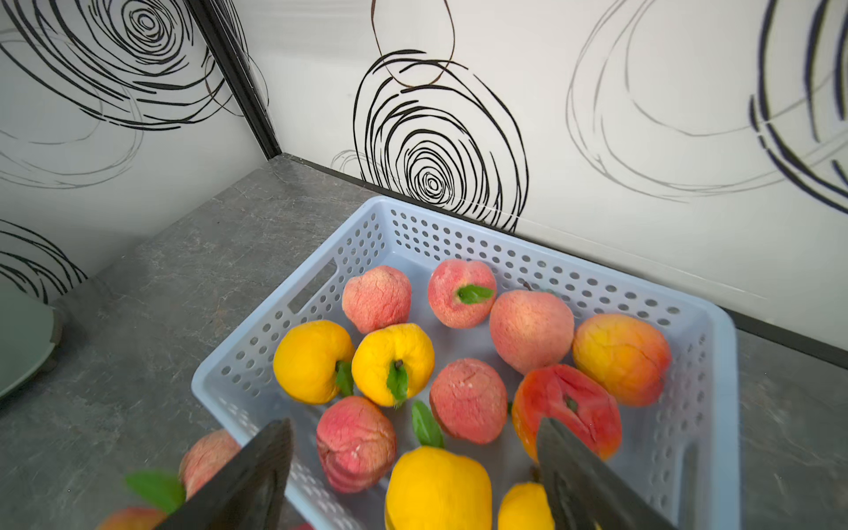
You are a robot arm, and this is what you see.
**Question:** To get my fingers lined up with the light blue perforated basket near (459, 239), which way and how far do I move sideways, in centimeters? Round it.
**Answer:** Something like 5 centimeters right.

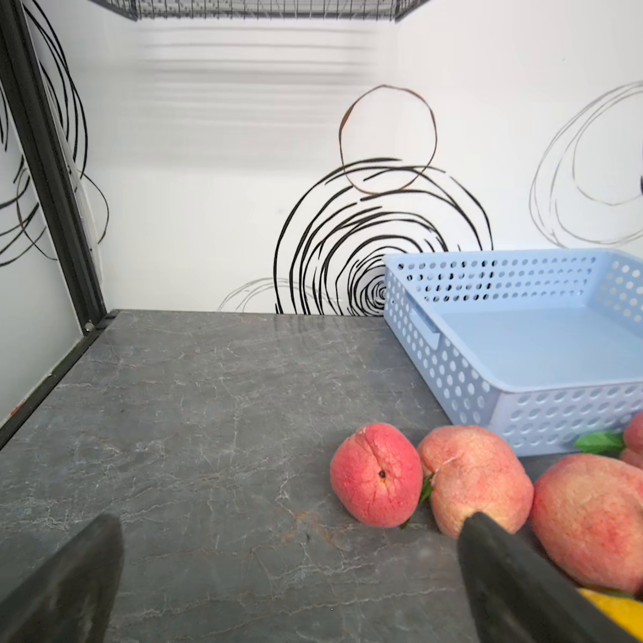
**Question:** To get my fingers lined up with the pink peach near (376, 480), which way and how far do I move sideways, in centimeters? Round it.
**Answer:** Something like 6 centimeters right.

